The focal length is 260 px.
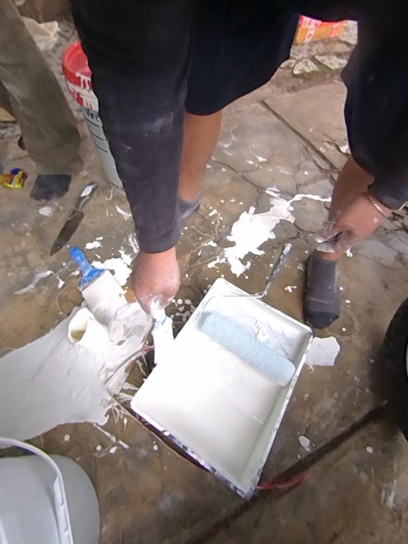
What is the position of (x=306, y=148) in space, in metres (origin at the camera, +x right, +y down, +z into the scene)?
(0.452, -0.544, 1.158)

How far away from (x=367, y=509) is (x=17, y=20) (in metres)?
1.342

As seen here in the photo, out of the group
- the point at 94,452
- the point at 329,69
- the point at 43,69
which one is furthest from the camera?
the point at 329,69

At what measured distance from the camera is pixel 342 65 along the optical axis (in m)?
1.556

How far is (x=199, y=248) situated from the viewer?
2.838 ft

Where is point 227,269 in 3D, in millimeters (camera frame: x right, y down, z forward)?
(74, -7, 824)

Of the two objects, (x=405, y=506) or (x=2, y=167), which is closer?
(x=405, y=506)

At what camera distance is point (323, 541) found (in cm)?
50.1

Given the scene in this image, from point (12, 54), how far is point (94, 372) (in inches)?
32.35

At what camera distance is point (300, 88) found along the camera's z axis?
4.587ft

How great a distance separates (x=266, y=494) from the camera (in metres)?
0.541

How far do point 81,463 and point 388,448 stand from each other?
0.665m

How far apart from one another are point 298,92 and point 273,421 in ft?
4.990

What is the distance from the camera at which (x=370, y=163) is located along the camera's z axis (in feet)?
1.428

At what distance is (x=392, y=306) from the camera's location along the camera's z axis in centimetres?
76.3

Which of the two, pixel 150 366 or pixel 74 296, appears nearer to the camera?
pixel 150 366

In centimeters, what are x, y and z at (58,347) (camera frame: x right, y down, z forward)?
(-36.8, 19.1, 66.6)

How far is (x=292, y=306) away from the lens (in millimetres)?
760

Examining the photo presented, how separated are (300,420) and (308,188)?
2.667 feet

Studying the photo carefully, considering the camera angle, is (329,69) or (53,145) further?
(329,69)

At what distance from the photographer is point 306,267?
835 millimetres

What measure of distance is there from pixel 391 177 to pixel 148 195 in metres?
0.357

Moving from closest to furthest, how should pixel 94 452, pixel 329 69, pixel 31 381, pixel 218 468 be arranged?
pixel 218 468 < pixel 94 452 < pixel 31 381 < pixel 329 69
